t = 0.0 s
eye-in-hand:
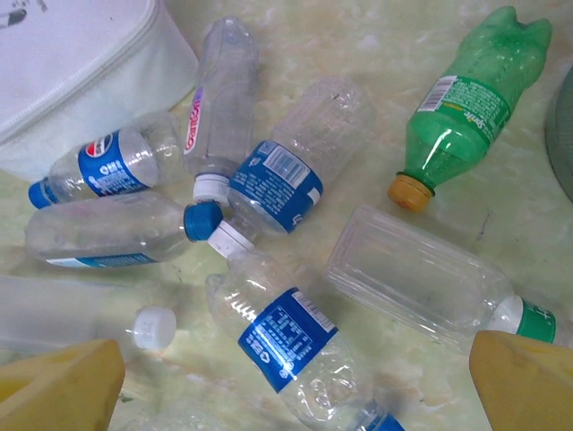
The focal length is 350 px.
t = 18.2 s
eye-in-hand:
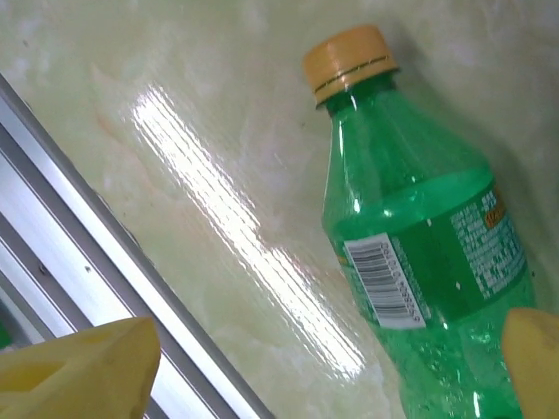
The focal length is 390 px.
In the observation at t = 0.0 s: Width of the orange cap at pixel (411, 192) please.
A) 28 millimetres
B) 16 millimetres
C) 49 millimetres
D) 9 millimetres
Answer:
A) 28 millimetres
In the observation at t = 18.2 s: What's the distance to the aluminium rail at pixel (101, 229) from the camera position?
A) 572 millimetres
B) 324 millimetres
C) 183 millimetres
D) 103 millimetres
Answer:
C) 183 millimetres
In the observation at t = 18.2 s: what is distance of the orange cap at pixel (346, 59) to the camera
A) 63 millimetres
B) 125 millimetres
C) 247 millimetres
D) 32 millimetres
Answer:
B) 125 millimetres
